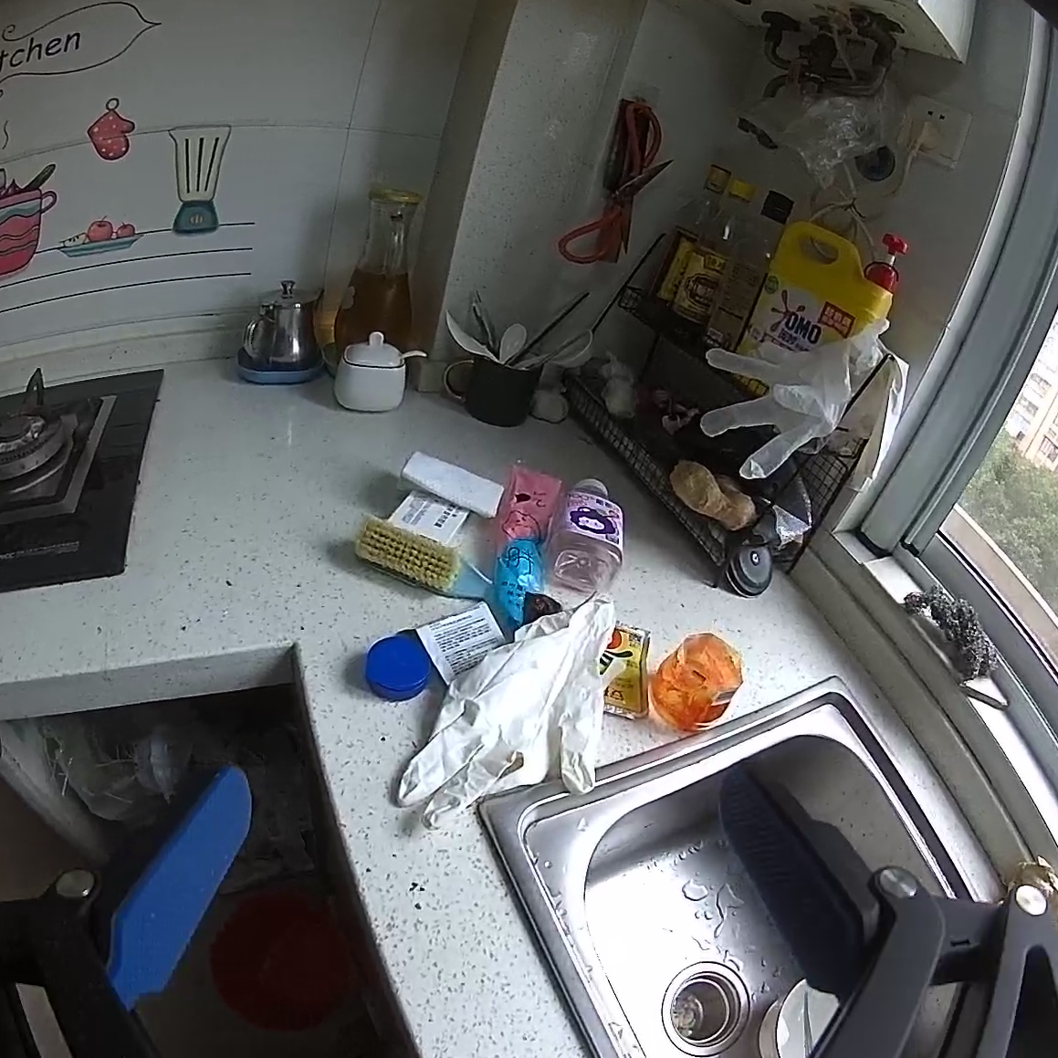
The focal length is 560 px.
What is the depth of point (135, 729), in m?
0.515
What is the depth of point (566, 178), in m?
0.538
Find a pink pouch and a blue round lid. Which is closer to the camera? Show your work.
Pink pouch: pixel (531, 502), depth ≈ 50.7 cm
Blue round lid: pixel (397, 666), depth ≈ 36.2 cm
Comparison: 36.2 < 50.7
Closer to the camera: blue round lid
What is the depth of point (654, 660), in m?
0.446
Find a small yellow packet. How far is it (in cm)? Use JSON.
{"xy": [627, 678], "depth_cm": 41.8}
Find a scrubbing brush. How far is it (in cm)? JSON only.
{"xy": [408, 550], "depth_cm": 42.6}
